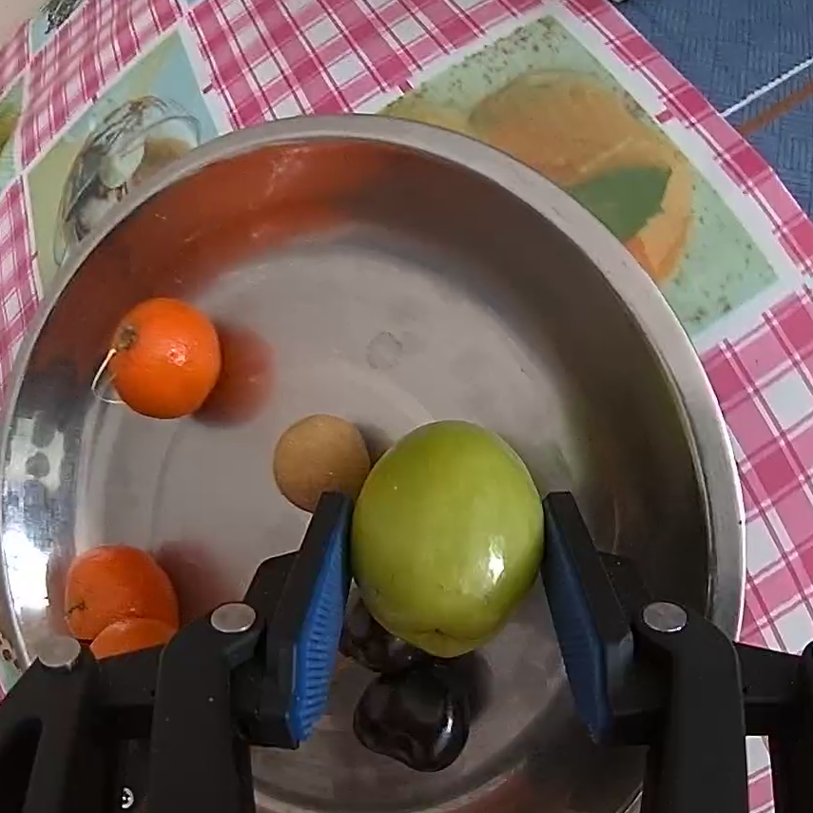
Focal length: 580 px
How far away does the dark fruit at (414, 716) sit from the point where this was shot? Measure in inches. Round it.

Approximately 5 inches.

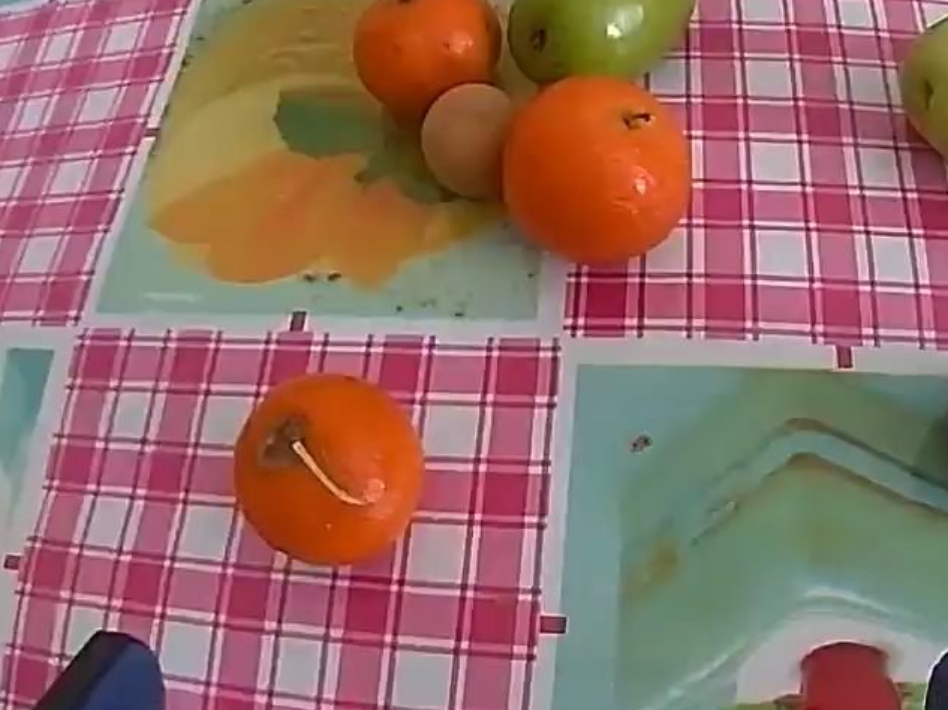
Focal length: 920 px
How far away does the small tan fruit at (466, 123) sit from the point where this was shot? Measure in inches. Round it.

Approximately 8 inches.

